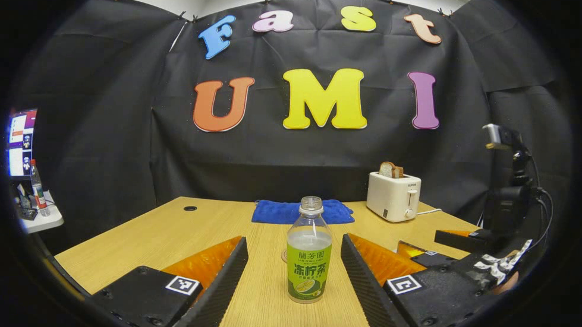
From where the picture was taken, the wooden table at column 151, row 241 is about 13.3 inches away.
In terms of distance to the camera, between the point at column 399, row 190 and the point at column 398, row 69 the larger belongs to the point at column 398, row 69.
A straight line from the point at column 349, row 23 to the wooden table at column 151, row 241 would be 50.4 inches long.
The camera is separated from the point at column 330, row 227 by 20.0 inches.
